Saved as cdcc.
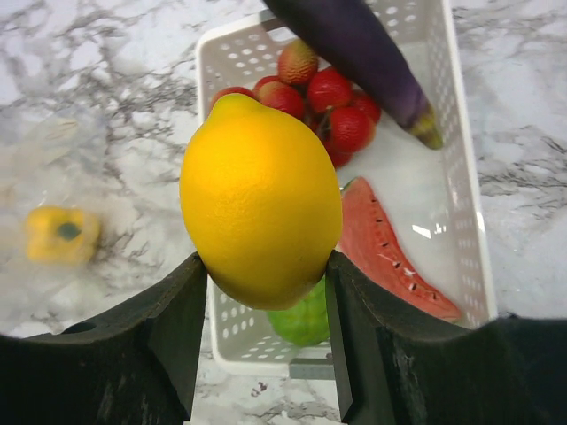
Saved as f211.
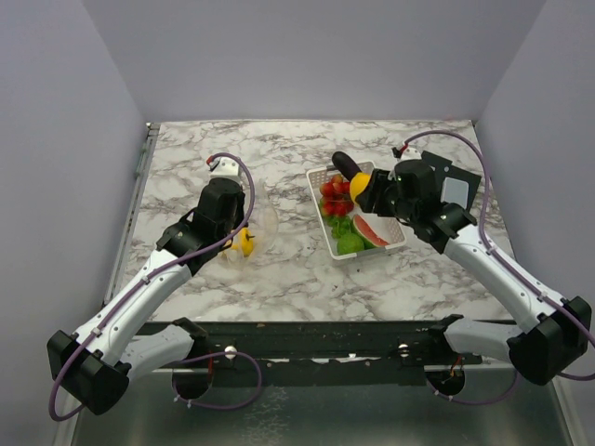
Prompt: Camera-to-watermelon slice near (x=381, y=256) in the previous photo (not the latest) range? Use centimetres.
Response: 30.3cm

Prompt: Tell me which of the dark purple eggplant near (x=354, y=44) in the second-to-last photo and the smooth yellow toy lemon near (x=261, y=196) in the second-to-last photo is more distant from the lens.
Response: the dark purple eggplant

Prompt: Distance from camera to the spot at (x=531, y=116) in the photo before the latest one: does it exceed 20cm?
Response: yes

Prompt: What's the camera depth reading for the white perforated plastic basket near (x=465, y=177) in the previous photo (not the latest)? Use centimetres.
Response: 24.2cm

